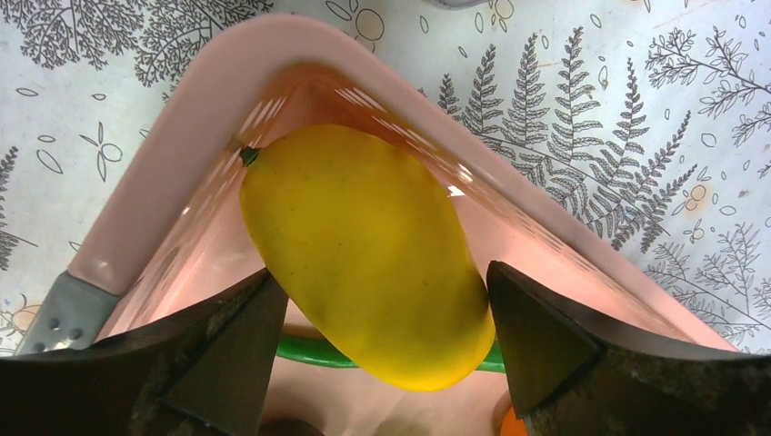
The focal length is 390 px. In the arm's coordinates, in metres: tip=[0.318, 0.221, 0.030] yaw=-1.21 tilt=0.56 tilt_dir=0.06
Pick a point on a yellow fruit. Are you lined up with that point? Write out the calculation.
Yellow fruit: at (364, 255)
Where the gripper would land: (387, 270)
Gap right in the image ≈ -0.012 m
Gap up in the image ≈ 0.020 m
Image right, in the arm's axes = (cos(yaw), sin(yaw)) = (cos(-1.21), sin(-1.21)) = (0.353, -0.936)
Image up, in the arm's axes = (-sin(yaw), cos(yaw)) = (0.936, 0.353)
Move = gap right × image right + gap up × image up = -0.012 × (0.353, -0.936) + 0.020 × (0.936, 0.353) = (0.014, 0.018) m
Target = tip + move = (0.318, 0.221) + (0.014, 0.018) = (0.332, 0.239) m
Distance to move = √(0.014² + 0.018²) = 0.023 m
Lined up (within 0.02 m)? 0.023 ≥ 0.02, so no
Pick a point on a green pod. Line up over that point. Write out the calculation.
Green pod: at (309, 350)
Where the gripper would land: (387, 270)
Gap right in the image ≈ -0.033 m
Gap up in the image ≈ -0.048 m
Image right, in the arm's axes = (cos(yaw), sin(yaw)) = (cos(-1.21), sin(-1.21)) = (0.353, -0.936)
Image up, in the arm's axes = (-sin(yaw), cos(yaw)) = (0.936, 0.353)
Move = gap right × image right + gap up × image up = -0.033 × (0.353, -0.936) + (-0.048) × (0.936, 0.353) = (-0.057, 0.014) m
Target = tip + move = (0.318, 0.221) + (-0.057, 0.014) = (0.261, 0.235) m
Distance to move = √((-0.057)² + 0.014²) = 0.059 m
Lined up before moving (within 0.02 m)? 0.059 ≥ 0.02, so no
